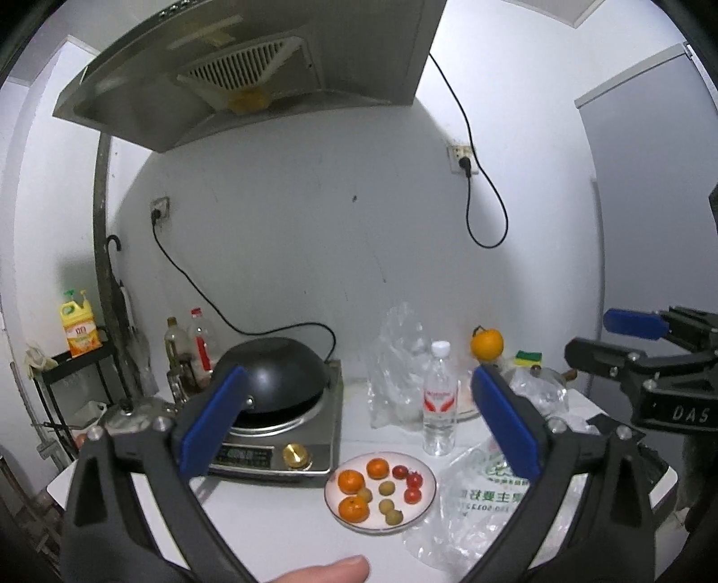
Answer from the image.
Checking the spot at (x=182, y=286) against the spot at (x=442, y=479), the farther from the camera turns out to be the spot at (x=182, y=286).
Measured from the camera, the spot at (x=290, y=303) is 779 millimeters away.
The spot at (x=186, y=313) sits 794 millimeters from the camera.
